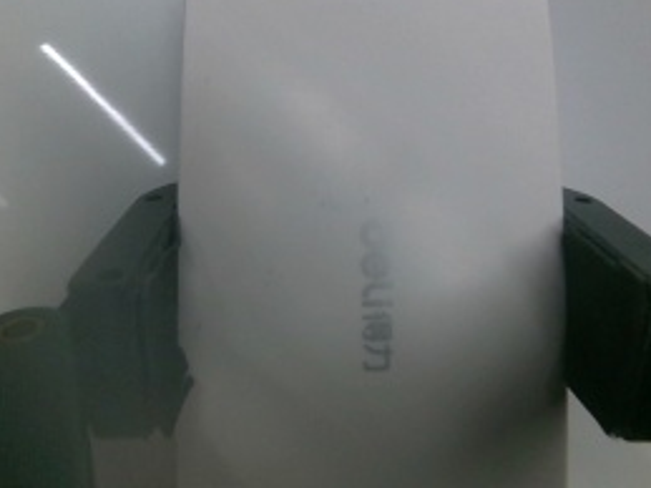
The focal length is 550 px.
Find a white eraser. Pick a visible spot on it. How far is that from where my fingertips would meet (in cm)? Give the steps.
Where the fingertips would meet: at (353, 217), depth ≈ 11.2 cm
White eraser: at (373, 199), depth ≈ 8.3 cm
Forward = object depth - fingertip depth = 8.3 - 11.2 = -2.9 cm
Right of the fingertips ≈ 0.1 cm
Down from the fingertips ≈ -0.4 cm
Distance = √(forward² + right² + down²) = √((-2.9)² + 0.1² + (-0.4)²) = 2.9 cm
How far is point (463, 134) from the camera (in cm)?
8.5
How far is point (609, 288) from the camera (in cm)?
7.5
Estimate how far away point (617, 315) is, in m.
0.074
